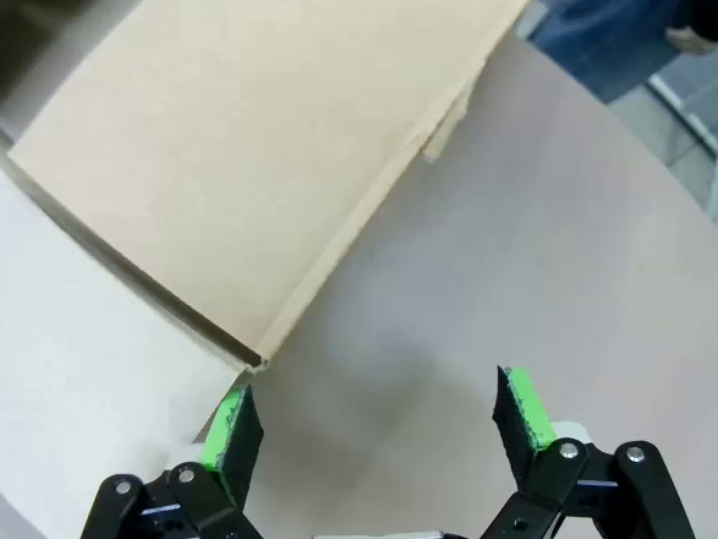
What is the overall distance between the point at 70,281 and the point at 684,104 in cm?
187.7

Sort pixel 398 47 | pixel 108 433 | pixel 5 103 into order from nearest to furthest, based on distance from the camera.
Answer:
pixel 108 433 → pixel 398 47 → pixel 5 103

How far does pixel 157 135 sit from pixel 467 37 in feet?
0.410

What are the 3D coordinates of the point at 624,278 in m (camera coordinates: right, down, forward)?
(0.188, 0.005, 0.277)

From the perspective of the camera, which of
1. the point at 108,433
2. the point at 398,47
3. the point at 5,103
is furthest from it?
the point at 5,103

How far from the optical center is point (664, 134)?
53.01 inches

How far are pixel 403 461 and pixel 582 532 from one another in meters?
0.152

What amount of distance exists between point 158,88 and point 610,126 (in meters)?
0.311

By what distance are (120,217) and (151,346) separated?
4.4cm

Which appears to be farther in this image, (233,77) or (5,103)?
(5,103)

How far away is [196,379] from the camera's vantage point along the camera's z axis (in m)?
0.132

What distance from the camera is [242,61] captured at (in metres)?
0.144

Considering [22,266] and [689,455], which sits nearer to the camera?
[22,266]

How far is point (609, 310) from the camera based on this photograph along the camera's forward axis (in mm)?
272

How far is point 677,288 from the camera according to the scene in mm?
284

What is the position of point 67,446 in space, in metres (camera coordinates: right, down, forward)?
(-0.106, 0.063, 0.128)

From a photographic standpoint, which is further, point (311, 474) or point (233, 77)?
point (311, 474)

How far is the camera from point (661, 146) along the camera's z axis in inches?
52.70

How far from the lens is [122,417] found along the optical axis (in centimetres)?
13.1

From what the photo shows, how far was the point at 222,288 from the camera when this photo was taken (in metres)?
0.137

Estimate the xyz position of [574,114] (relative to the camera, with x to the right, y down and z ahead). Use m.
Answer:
(0.159, -0.116, 0.290)

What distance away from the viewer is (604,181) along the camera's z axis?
0.286 m

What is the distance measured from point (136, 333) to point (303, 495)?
153mm
